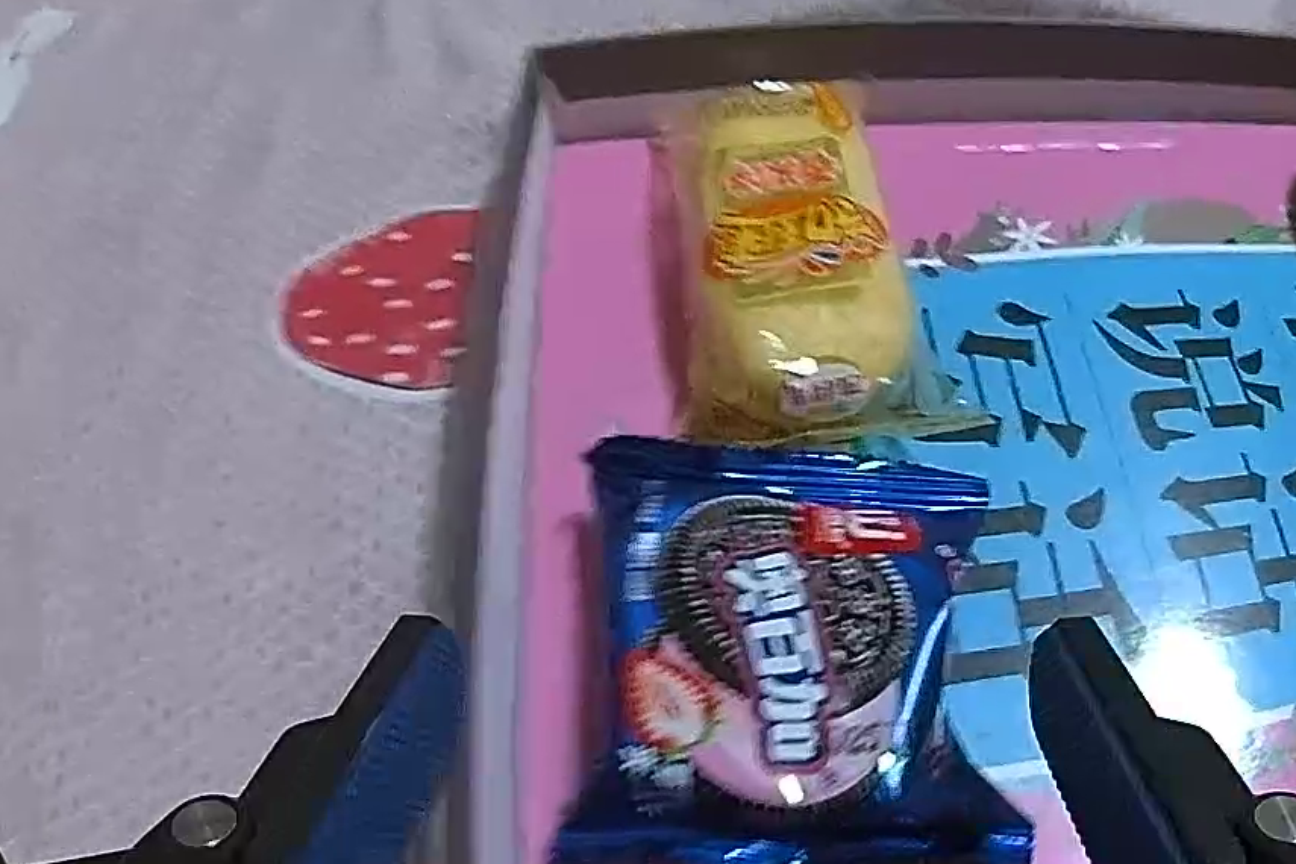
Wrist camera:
Question: I need the width of the yellow snack pack at (799, 338).
Answer: about 4 centimeters

Question: Estimate how far from the lens the blue foil cookie packet at (773, 591) is.
Answer: about 14 centimeters

